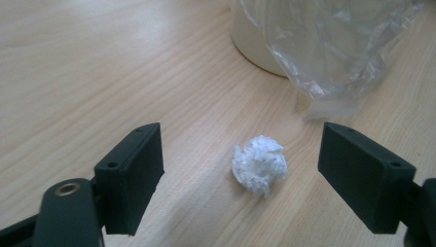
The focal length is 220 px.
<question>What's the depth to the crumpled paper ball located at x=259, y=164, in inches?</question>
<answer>~5.2in.</answer>
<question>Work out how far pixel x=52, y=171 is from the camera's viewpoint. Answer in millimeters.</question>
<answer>~146mm.</answer>
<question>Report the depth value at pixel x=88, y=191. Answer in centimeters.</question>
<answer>~6.2cm.</answer>
